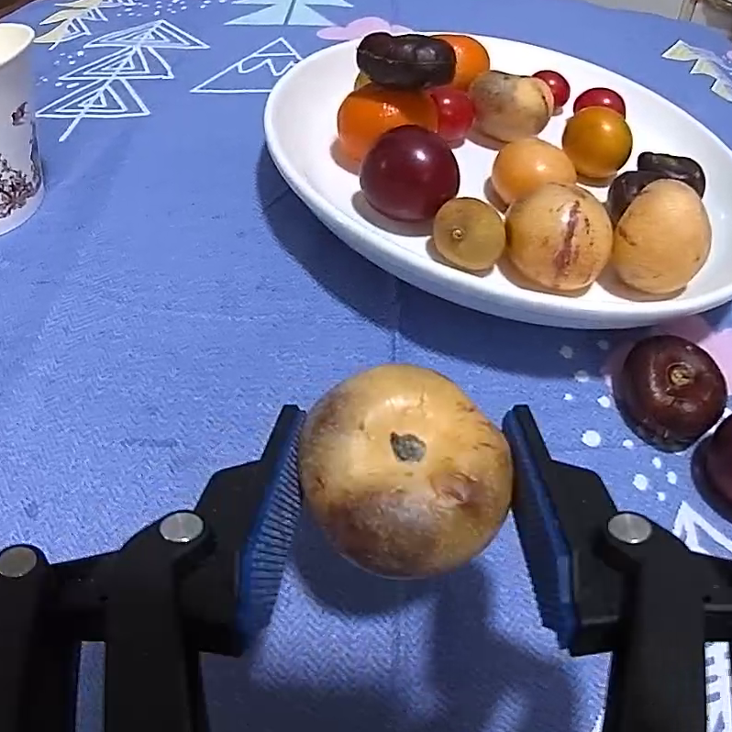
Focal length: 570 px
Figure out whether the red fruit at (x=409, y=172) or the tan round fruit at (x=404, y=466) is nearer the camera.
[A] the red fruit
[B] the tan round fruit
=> [B] the tan round fruit
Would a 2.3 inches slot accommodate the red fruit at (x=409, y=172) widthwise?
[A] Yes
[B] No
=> [A] Yes
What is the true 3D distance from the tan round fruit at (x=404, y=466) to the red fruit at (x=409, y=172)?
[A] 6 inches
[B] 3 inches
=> [A] 6 inches
